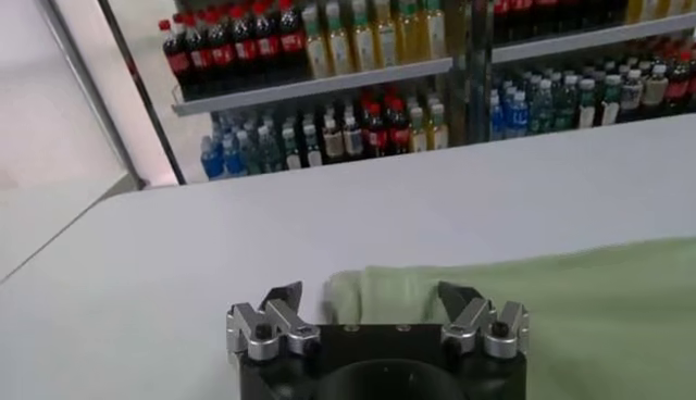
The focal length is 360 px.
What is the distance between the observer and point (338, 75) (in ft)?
3.651

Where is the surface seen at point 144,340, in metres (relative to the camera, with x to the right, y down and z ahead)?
(-0.127, 0.084, 0.221)

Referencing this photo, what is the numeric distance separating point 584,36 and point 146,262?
4.111 ft

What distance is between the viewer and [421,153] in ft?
1.257

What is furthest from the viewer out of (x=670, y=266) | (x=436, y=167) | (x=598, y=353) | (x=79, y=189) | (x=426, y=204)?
(x=79, y=189)

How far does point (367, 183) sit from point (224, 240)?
141mm

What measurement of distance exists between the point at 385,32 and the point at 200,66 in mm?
569

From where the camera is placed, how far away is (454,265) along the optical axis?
236mm

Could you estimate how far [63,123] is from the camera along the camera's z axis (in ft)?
5.932

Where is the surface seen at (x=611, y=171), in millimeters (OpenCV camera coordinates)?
(223, -29, 301)

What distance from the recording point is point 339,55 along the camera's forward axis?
108.3 centimetres

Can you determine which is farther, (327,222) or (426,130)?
(426,130)

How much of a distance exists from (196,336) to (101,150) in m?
2.108

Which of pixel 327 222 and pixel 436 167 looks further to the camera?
pixel 436 167

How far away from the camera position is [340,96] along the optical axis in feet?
4.389

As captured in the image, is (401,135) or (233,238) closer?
(233,238)

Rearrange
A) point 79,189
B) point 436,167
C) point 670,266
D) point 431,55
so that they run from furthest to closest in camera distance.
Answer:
1. point 431,55
2. point 79,189
3. point 436,167
4. point 670,266

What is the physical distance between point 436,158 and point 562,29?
39.89 inches

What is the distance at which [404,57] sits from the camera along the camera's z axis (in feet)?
3.598

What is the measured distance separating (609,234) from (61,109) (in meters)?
2.279

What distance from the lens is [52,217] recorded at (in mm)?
387

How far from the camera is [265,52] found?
1.075m

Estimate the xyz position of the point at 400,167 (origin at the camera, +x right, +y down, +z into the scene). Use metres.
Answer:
(0.053, -0.038, 0.364)
